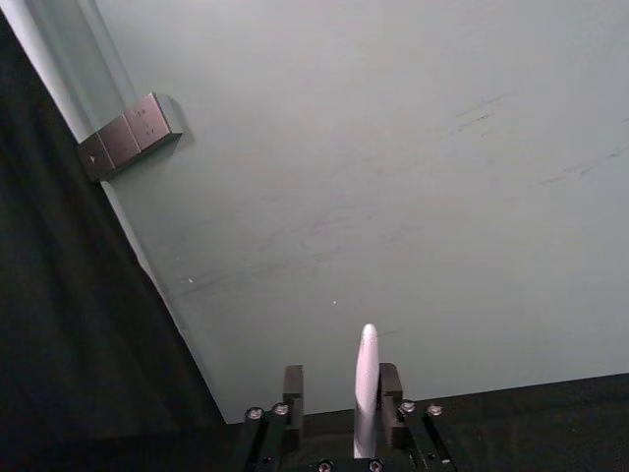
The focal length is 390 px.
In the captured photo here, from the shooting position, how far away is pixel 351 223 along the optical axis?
0.736 meters

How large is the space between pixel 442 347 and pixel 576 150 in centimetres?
40.4

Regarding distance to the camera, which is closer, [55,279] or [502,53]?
[502,53]

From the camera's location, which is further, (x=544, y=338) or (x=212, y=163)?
(x=212, y=163)

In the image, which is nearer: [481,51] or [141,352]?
[481,51]

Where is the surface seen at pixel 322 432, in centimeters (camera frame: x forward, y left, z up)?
(44.7, -1.1, -22.7)

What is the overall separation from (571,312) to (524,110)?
34.1 centimetres

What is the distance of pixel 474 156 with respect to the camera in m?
0.632

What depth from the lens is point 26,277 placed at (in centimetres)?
79.3

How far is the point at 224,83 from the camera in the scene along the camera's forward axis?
74.8cm

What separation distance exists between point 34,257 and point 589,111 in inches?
41.20

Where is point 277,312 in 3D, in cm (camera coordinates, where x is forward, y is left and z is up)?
(84.7, 7.9, -16.4)

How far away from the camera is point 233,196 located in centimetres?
81.0

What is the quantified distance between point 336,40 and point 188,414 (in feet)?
2.882

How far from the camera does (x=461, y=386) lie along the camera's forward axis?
742 mm

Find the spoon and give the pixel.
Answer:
(366,378)

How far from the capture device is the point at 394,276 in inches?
28.85

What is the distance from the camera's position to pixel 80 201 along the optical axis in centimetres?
87.3
